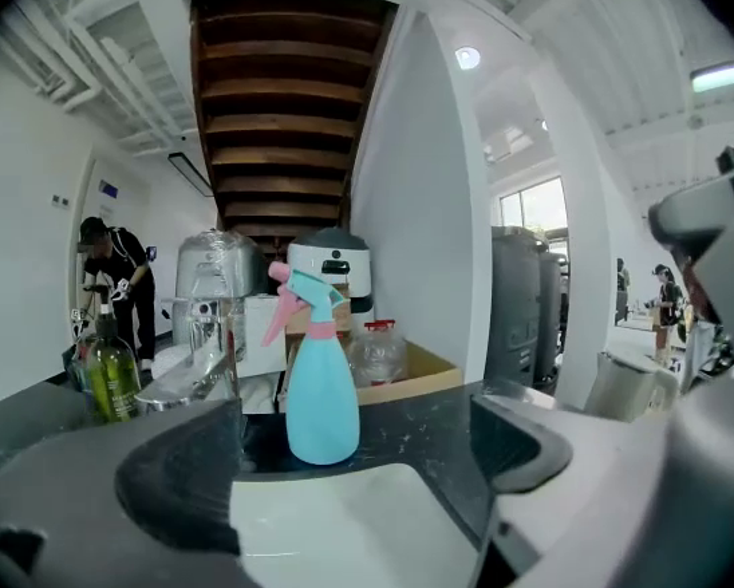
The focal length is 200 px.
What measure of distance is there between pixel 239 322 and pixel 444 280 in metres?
1.13

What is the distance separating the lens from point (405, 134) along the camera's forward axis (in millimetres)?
984

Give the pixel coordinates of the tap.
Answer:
(197, 356)

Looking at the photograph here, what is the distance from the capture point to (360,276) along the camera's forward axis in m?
1.21

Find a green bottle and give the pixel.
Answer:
[107,375]

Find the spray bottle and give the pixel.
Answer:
(322, 397)

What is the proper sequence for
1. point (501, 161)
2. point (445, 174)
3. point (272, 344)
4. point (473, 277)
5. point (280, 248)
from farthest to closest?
point (501, 161) > point (280, 248) > point (272, 344) > point (445, 174) > point (473, 277)

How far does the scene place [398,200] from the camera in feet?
3.60

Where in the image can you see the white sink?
(352,552)

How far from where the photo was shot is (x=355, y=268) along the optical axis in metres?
1.19

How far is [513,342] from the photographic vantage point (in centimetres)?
80.3

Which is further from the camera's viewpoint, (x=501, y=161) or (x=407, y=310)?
(x=501, y=161)

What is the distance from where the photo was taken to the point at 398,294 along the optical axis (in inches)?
44.08

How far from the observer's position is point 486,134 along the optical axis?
4.49 m

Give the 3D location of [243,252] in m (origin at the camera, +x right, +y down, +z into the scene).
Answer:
(-0.756, -0.260, 1.118)

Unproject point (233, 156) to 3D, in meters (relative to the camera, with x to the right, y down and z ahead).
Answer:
(-1.063, -1.123, 1.285)

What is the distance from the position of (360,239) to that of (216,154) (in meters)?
1.41

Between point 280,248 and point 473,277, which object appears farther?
point 280,248

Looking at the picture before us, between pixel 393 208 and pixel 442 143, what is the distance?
0.51m

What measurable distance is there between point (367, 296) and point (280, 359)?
25.26 inches

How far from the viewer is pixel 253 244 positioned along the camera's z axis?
4.005ft
